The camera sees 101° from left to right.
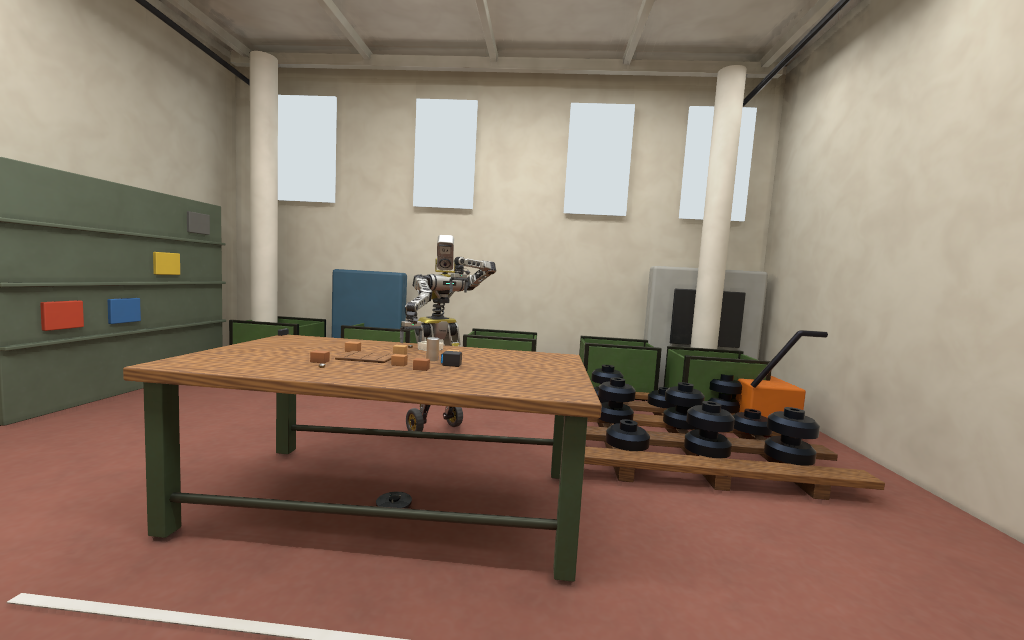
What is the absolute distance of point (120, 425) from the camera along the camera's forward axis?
126.04 inches

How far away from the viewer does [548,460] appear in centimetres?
301.3

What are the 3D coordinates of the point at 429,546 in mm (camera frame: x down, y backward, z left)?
(1056, -1991, 385)

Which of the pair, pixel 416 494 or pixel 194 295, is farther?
pixel 194 295

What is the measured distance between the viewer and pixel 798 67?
475.0cm

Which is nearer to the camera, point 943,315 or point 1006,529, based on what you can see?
point 1006,529

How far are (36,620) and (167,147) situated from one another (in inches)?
186.94

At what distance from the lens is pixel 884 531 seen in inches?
92.16

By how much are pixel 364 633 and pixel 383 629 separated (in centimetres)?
6.4

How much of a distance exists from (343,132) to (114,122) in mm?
2213

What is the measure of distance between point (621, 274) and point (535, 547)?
3.932 meters

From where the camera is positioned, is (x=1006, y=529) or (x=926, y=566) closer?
(x=926, y=566)

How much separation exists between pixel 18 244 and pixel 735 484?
529.2 cm

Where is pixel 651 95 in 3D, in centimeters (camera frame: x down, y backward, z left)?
(-270.1, -514.0, -167.9)

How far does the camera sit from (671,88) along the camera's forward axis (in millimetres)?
5115

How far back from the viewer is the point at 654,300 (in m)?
5.022

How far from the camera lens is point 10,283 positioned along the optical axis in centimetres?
301.2

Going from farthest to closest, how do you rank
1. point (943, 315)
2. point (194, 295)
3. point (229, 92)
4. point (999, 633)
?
point (229, 92) > point (194, 295) > point (943, 315) > point (999, 633)

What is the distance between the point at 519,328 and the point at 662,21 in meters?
3.628

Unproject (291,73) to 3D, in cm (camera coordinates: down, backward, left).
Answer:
(-314.6, -545.2, 281.4)

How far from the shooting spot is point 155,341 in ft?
13.862

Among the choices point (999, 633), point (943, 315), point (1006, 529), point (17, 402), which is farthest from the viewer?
point (17, 402)

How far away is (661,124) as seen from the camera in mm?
5162
